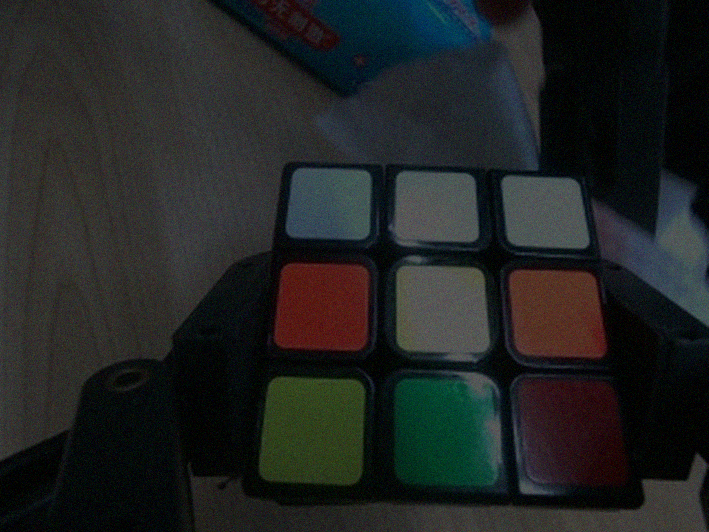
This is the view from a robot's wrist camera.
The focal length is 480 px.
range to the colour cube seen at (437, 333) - 6.8 cm.
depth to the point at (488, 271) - 7.3 cm.
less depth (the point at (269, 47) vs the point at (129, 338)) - The point at (129, 338).
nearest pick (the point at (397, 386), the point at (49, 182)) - The point at (397, 386).
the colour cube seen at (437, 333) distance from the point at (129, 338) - 11.3 cm.
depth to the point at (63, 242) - 14.9 cm.
